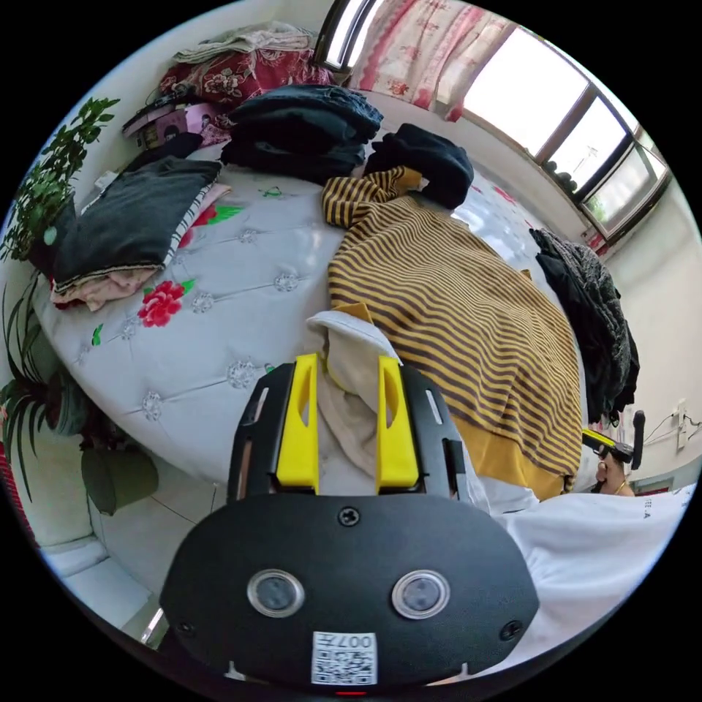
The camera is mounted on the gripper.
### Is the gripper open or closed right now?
Open

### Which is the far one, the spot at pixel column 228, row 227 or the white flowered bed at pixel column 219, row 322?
The spot at pixel column 228, row 227.

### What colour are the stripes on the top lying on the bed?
Mustard yellow and dark

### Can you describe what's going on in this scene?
A gripper with a black body is held over a bed-like surface covered in a pale, flower-patterned sheet, with clothes spread and stacked on it. A striped top lies in the middle, with piles of dark folded clothing around it. There are windows with patterned curtains at the back, green plants on the left, and a hand holding another yellow and black device on the right.

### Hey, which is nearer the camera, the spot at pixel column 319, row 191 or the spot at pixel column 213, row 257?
The spot at pixel column 213, row 257.

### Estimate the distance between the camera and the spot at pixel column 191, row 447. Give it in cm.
17.2 cm.

